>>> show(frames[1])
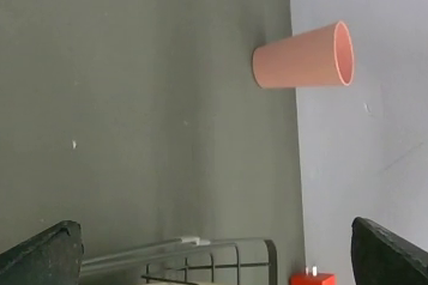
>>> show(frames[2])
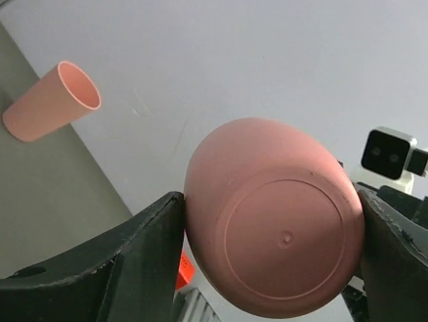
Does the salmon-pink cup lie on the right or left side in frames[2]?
Left
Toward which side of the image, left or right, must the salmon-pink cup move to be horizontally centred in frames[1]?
Left
